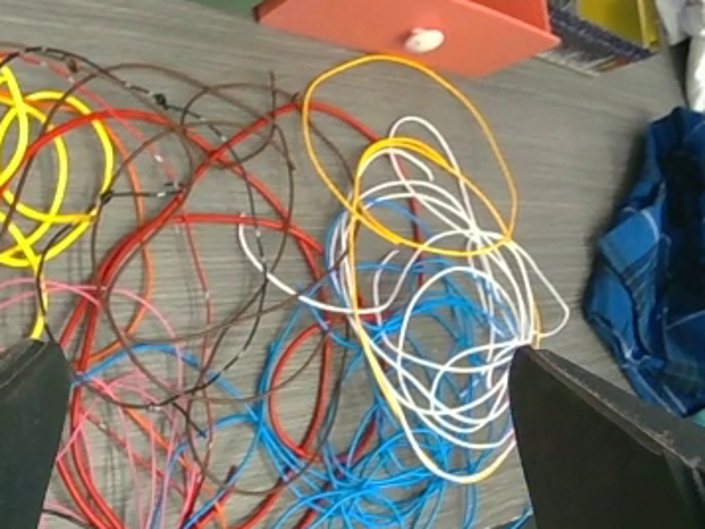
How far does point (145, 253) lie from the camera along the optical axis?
0.332 meters

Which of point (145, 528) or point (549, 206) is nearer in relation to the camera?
point (145, 528)

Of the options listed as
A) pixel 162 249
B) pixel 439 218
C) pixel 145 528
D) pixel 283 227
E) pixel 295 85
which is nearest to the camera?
pixel 145 528

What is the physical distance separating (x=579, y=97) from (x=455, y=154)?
0.574ft

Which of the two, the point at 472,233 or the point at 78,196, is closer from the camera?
the point at 78,196

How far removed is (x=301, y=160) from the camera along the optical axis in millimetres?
406

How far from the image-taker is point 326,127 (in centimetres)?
42.2

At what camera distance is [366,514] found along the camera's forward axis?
15.07 inches

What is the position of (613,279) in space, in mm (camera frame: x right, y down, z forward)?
(187, 11, 571)

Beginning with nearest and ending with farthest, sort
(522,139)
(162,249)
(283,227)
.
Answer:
(162,249) → (283,227) → (522,139)

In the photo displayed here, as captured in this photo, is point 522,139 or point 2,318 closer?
point 2,318

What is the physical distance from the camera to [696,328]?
588 millimetres

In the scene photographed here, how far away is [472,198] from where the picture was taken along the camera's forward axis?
1.640 feet

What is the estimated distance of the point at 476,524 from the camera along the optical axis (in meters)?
0.450

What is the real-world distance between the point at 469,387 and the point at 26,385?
359mm

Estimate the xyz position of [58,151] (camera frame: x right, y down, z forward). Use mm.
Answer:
(-118, -46, 304)

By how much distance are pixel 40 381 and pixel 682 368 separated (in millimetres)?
546

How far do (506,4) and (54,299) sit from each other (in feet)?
1.138

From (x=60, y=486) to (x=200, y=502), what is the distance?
0.064 metres

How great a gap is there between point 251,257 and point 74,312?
3.73 inches

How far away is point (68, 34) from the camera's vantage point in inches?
12.85

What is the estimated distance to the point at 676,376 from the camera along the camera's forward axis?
0.587m

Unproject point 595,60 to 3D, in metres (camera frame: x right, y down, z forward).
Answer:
(0.184, -0.156, 0.601)
